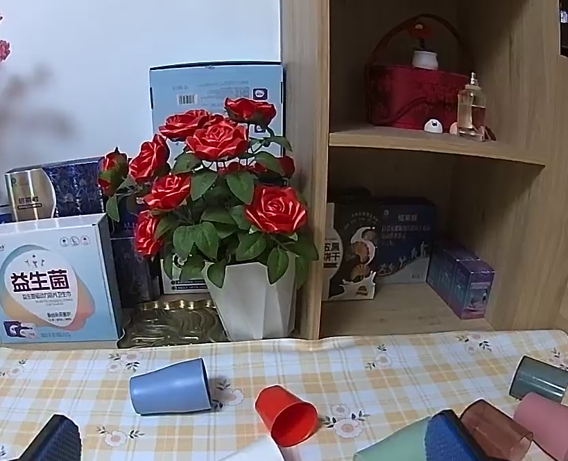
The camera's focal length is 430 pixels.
1. How far is the spot at x=256, y=457 from me, looking through this camera?
about 0.406 m
2. How far is the spot at x=65, y=258 from me, looking through this camera?
about 0.689 m
3. How far is the spot at x=216, y=20 from me, looking through this camera?
about 0.862 m
